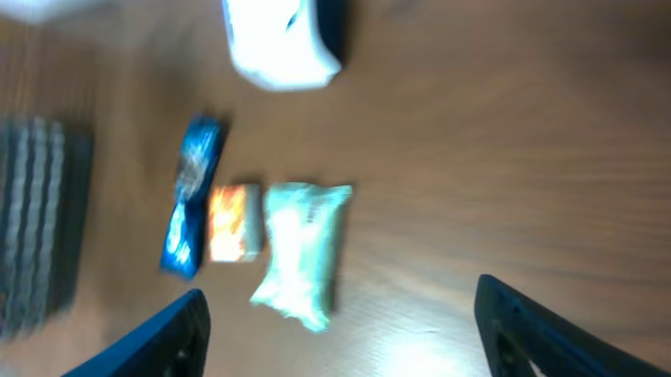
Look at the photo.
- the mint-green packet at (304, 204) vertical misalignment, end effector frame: 2.7 in down.
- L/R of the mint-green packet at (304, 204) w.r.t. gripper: Left.
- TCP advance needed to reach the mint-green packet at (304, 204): 7.8 in.
